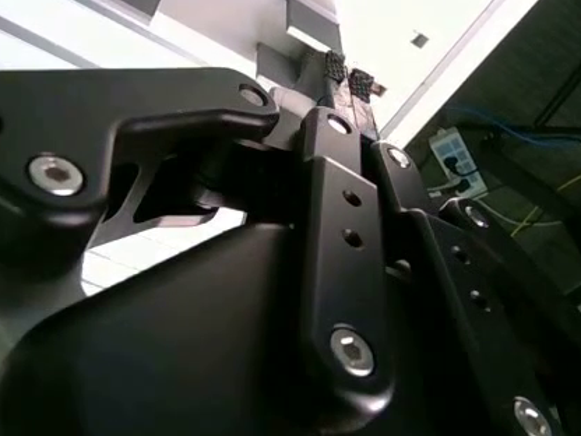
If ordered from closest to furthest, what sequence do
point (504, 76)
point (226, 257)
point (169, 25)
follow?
point (226, 257) < point (169, 25) < point (504, 76)

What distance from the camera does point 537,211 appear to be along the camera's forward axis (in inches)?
58.17

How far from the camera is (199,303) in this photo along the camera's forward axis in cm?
7.5

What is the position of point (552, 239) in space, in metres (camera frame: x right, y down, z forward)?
(0.730, 0.060, 1.544)

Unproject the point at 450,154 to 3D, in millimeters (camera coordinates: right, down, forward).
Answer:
(382, -152, 1329)

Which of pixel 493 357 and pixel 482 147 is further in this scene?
pixel 482 147

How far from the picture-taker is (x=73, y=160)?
78 mm

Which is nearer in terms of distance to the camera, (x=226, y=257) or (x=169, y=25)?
(x=226, y=257)

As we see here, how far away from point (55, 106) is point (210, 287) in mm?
37

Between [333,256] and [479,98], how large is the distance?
1261 millimetres

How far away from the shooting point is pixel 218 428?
6.3 centimetres

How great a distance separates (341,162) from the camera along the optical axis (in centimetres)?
11.8

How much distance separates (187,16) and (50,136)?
0.859 ft

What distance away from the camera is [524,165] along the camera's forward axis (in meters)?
1.377

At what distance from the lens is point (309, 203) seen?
9.7 cm

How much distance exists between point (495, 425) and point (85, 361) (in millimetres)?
53

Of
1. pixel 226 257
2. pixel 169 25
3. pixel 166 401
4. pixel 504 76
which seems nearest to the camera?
pixel 166 401

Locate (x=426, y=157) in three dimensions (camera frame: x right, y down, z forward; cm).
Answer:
(32.6, -14.6, 133.3)

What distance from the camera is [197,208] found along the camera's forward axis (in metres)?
0.123

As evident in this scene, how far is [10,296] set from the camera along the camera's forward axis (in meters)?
0.071

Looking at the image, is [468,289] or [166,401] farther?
[468,289]

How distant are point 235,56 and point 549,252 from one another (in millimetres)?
1474
